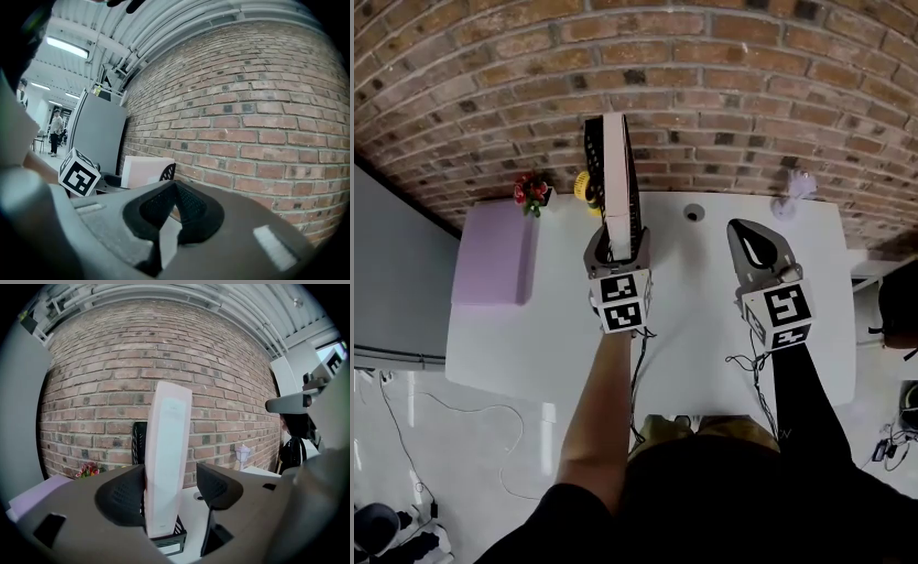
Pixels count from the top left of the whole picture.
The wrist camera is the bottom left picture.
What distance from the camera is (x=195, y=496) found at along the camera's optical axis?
0.277 m

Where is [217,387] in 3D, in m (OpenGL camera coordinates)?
(0.224, 0.196, -0.396)

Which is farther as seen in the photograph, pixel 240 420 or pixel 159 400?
pixel 240 420

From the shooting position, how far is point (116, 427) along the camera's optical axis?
0.288m

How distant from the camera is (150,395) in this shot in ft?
1.054

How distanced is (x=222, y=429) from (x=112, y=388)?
1.796ft

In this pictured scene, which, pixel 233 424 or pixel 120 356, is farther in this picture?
pixel 233 424

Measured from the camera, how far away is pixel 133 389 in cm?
30.7

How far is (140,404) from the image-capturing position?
0.312 m

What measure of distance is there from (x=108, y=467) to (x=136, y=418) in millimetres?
246

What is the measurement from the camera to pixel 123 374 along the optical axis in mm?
297

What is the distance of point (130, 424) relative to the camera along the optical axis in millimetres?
301

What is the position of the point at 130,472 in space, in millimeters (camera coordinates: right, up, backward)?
(-41, -45, -65)

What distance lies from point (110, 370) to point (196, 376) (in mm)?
408

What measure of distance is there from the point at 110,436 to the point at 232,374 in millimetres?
752

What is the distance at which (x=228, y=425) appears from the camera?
15.83 inches

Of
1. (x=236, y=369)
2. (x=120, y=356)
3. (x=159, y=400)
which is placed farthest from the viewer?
(x=236, y=369)
